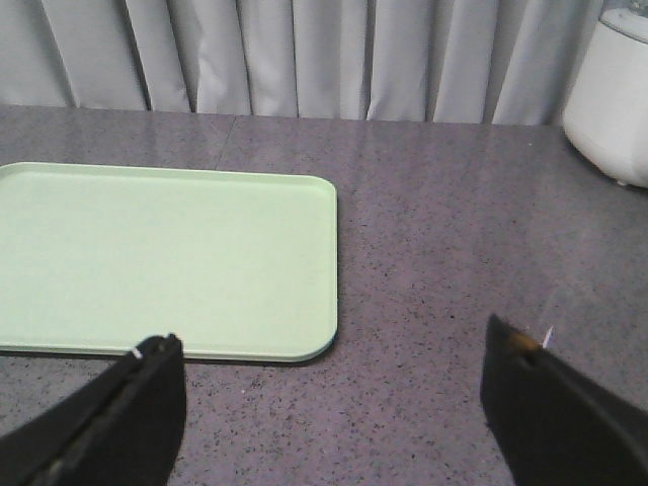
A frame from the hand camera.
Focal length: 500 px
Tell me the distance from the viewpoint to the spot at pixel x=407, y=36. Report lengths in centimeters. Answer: About 66.4 centimeters.
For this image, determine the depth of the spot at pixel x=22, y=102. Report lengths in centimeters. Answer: About 73.7 centimeters.
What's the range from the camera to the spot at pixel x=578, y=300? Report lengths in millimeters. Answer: About 429 millimeters.
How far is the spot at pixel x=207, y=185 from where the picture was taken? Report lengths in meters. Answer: About 0.561 meters.
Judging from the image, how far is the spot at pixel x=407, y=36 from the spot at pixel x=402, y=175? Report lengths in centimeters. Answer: About 19.9 centimeters.
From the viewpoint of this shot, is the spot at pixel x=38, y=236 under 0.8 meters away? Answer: Yep.
